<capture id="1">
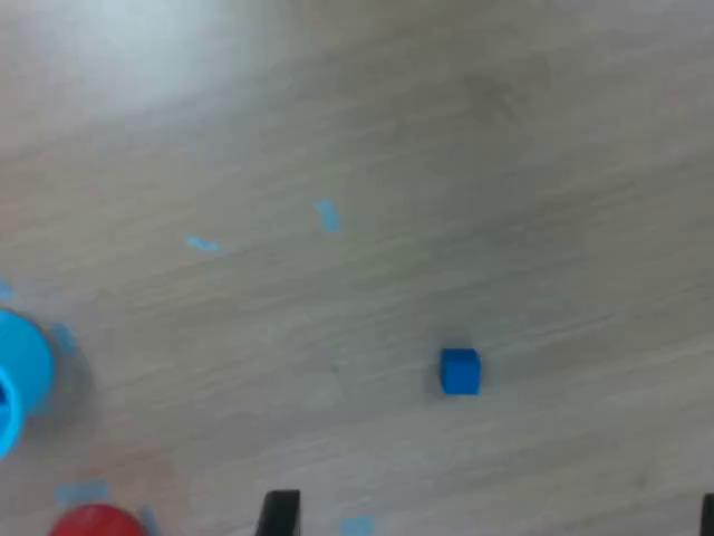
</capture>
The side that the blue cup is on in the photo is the left.
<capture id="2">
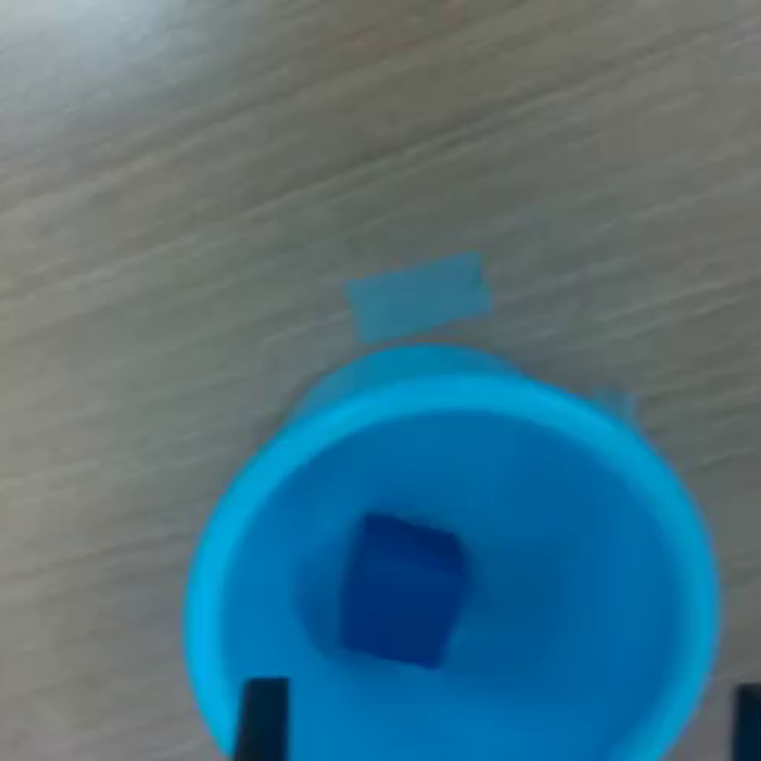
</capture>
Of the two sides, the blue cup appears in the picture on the right.
